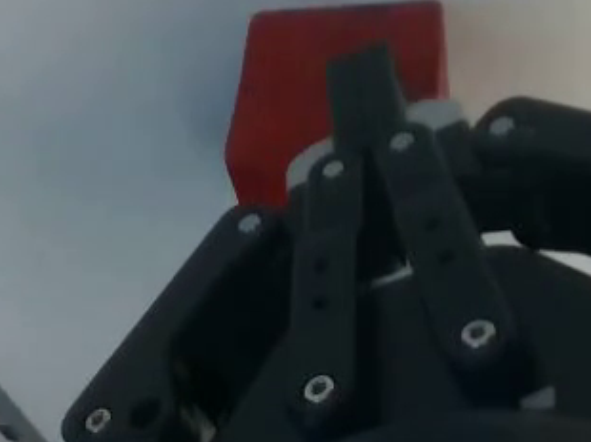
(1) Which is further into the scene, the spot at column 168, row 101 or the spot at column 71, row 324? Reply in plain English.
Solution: Farther: the spot at column 71, row 324
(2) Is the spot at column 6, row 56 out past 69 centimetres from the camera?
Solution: nope
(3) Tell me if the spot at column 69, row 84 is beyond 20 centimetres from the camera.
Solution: yep
